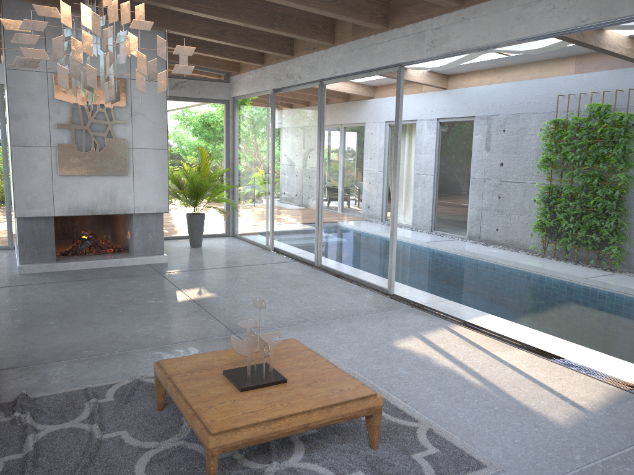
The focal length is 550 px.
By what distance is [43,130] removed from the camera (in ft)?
24.0

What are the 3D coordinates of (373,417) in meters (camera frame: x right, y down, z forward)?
(0.32, 1.04, 3.17)

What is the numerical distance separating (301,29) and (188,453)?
5505mm

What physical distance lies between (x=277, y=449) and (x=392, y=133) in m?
4.34

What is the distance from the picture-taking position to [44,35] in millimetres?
7150

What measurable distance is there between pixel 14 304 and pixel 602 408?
5.73m

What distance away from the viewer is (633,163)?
8030 millimetres

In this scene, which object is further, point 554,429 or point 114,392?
point 114,392

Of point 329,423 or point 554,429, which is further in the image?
point 554,429

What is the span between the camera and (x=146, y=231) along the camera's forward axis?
8.30 m

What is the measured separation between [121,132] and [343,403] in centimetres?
606

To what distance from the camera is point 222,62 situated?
9.96 m

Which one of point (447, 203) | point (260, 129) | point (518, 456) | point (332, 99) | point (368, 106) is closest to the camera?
point (518, 456)

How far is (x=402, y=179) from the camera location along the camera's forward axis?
13.1 meters

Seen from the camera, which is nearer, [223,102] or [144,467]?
[144,467]

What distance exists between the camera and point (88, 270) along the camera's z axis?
25.3 feet

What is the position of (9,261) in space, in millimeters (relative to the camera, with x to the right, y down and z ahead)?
(-4603, 357, 8222)

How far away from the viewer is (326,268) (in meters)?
8.09

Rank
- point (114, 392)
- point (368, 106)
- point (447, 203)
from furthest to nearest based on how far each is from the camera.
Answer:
point (447, 203)
point (368, 106)
point (114, 392)

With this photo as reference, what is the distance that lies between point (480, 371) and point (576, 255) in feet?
17.8

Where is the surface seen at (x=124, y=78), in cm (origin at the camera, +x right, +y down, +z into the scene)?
(-269, -222, 767)

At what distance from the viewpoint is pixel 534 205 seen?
9.78m

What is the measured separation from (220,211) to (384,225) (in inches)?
147
